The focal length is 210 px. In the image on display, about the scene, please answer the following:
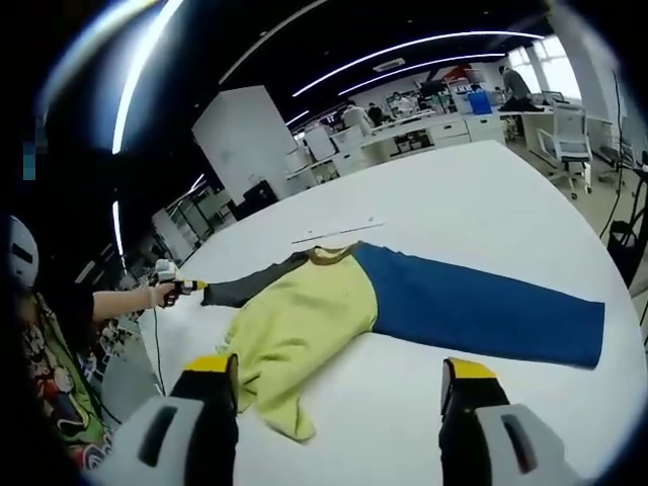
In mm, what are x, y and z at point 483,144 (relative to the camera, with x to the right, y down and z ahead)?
(607, -473, 636)

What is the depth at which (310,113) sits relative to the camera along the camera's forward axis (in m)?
4.80

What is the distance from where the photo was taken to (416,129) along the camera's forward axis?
1.80m

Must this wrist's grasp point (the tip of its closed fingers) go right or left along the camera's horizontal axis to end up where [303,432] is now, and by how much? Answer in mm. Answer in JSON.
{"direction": "left", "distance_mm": 48}

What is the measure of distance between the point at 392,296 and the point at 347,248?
17.4 cm

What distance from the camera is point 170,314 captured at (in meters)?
0.70

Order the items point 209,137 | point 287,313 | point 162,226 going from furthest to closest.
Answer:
point 162,226 → point 209,137 → point 287,313

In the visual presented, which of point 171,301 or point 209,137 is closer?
point 171,301

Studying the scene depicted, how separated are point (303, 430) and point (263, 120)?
347.7 centimetres

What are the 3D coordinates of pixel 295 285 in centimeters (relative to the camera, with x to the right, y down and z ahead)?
(-8.2, 5.3, 41.1)

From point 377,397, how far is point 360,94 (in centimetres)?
662.1

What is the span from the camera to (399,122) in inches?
153.09

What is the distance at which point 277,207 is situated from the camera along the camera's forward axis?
124.7 cm

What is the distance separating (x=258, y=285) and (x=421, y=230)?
15.81 inches

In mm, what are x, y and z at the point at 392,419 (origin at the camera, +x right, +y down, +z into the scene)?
(53, 156, 158)

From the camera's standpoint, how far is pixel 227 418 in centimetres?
5.6

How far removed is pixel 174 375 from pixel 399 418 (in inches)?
20.50

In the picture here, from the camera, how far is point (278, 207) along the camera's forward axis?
1223mm

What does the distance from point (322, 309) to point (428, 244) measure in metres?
0.21

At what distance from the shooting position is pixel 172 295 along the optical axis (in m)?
0.52

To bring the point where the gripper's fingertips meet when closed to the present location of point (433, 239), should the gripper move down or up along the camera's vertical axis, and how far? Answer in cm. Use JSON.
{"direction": "up", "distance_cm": 8.8}

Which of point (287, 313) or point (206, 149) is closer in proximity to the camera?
point (287, 313)

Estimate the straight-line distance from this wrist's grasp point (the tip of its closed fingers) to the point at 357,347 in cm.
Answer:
13.7

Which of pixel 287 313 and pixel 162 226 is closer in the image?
pixel 287 313

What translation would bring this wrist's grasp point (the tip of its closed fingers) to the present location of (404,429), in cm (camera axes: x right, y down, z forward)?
(5.2, 10.5, 1.6)

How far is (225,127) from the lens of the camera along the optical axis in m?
2.29

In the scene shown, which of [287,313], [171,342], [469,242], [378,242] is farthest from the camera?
[171,342]
